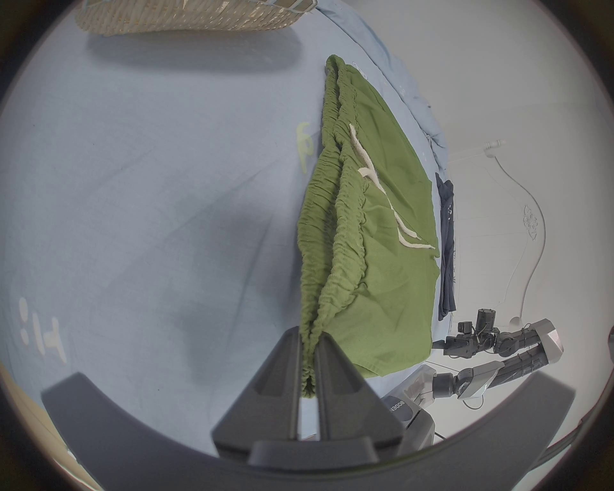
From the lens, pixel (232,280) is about 3.6 inches away.
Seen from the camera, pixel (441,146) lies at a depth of 27.4 inches.
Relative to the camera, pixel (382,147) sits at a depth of 7.5 inches.
